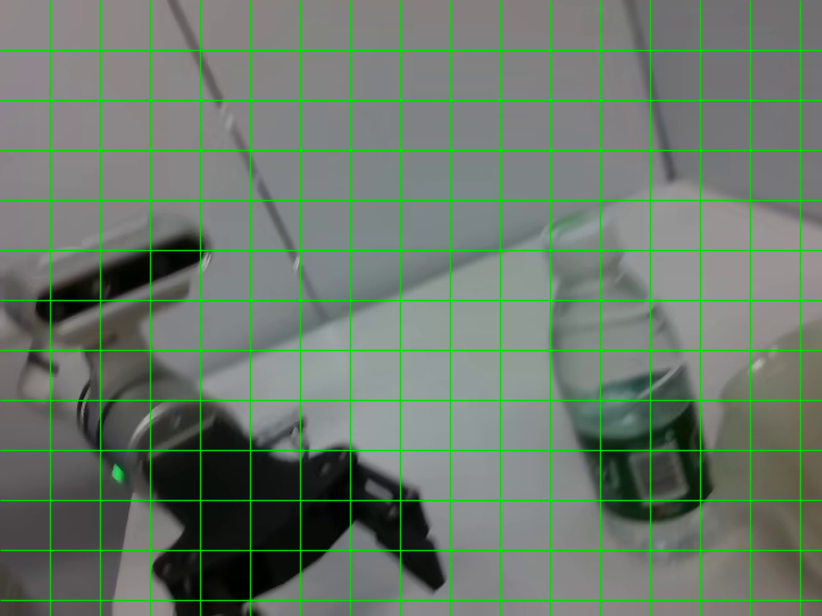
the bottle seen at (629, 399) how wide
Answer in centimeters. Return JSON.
{"result_cm": 5.6}
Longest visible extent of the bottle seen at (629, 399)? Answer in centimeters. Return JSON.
{"result_cm": 17.8}
